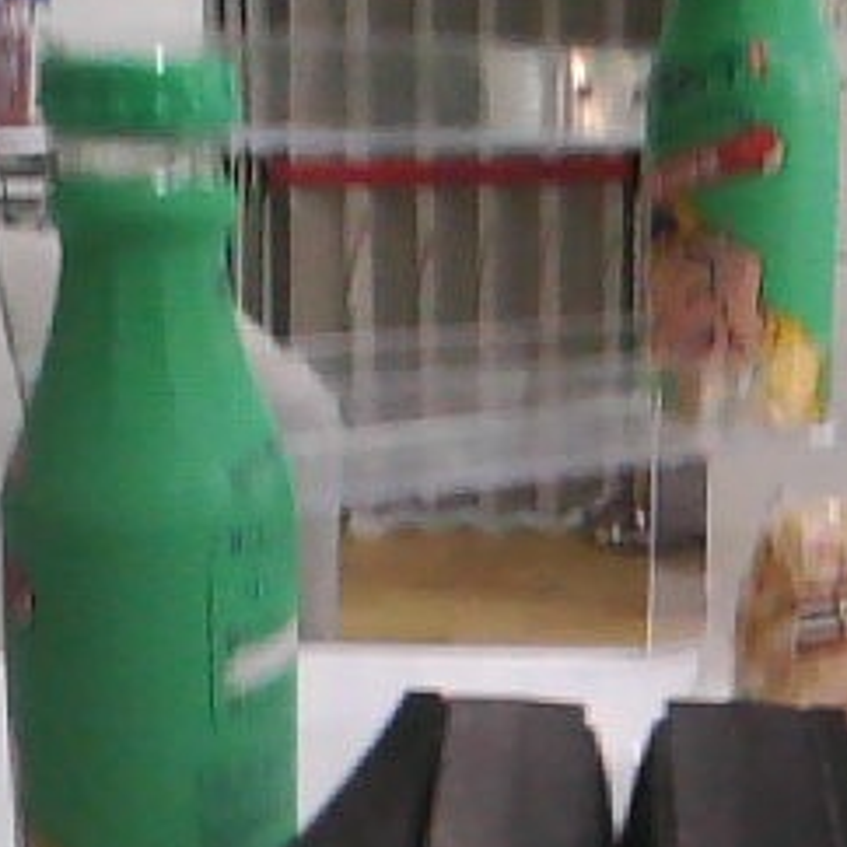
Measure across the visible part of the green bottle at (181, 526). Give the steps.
True size ≈ 6.3 cm
Edges: (5, 526), (295, 526)
Size in pixels = 295 - 5 = 290 px
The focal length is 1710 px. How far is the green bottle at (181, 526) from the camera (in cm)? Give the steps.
Distance = focal length · true size / size in pixels = 1710 · 6.3 / 290 = 37.1 cm
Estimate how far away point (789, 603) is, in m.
0.51
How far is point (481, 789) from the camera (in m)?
0.10
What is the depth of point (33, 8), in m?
0.49
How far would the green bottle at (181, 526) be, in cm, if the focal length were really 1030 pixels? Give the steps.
Distance = focal length · true size / size in pixels = 1030 · 6.3 / 290 = 22.4 cm
